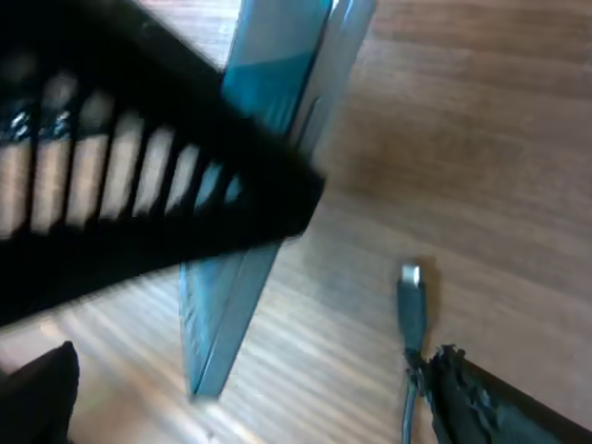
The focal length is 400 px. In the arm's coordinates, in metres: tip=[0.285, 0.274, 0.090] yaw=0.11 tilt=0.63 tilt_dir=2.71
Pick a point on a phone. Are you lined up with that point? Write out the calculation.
Phone: pixel (252, 264)
Where the gripper would land, going straight down: (374, 274)
Gap right in the image ≈ -0.002 m
Gap up in the image ≈ 0.024 m
Image right, in the arm's axes = (cos(yaw), sin(yaw)) = (cos(0.11), sin(0.11)) = (0.994, 0.110)
Image up, in the arm's axes = (-sin(yaw), cos(yaw)) = (-0.110, 0.994)
Move = gap right × image right + gap up × image up = -0.002 × (0.994, 0.110) + 0.024 × (-0.110, 0.994) = (-0.005, 0.024) m
Target = tip + move = (0.285, 0.274) + (-0.005, 0.024) = (0.280, 0.298) m
Length of the move = √((-0.005)² + 0.024²) = 0.025 m
Lined up (within 0.02 m)? 0.025 ≥ 0.02, so no
